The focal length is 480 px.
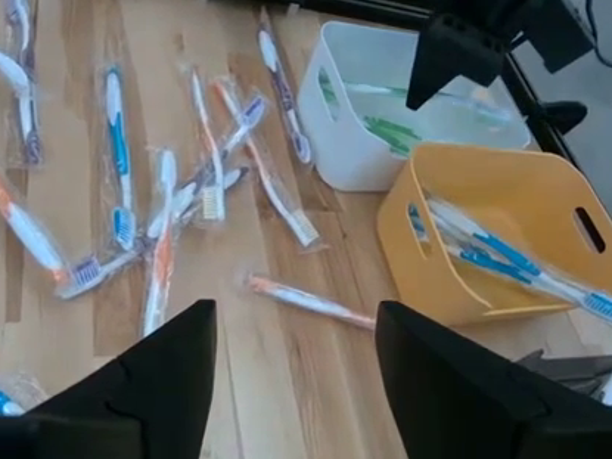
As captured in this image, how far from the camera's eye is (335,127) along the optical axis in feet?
1.395

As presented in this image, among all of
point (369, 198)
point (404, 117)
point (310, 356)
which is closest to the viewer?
point (310, 356)

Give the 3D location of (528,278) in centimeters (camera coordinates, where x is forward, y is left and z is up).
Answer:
(42.5, -18.6, -4.1)

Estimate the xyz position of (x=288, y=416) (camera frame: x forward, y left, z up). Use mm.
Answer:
(324, 13, -128)

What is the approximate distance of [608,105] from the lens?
2894 millimetres

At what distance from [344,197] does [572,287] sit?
0.656 ft

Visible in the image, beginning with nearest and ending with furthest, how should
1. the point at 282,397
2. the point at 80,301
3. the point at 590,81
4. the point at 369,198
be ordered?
1. the point at 80,301
2. the point at 282,397
3. the point at 369,198
4. the point at 590,81

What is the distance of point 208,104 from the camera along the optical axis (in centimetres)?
43.4

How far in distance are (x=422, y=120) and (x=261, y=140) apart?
8.33 inches

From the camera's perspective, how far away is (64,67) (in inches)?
15.39

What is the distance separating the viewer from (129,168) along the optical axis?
360 millimetres

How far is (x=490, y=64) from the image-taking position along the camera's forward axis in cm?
34.1

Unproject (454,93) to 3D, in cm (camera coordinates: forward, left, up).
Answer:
(54.2, -15.9, 14.7)

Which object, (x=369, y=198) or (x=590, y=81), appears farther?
(x=590, y=81)

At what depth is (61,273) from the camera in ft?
0.921

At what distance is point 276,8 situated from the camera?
55.8 centimetres

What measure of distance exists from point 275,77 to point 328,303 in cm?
24.7

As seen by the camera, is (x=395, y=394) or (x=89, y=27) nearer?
(x=395, y=394)

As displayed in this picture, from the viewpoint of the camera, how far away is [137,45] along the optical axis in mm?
439

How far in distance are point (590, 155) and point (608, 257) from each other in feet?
7.878

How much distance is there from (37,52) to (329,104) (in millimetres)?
256

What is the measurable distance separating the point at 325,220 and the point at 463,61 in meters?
0.163

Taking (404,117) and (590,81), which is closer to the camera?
(404,117)
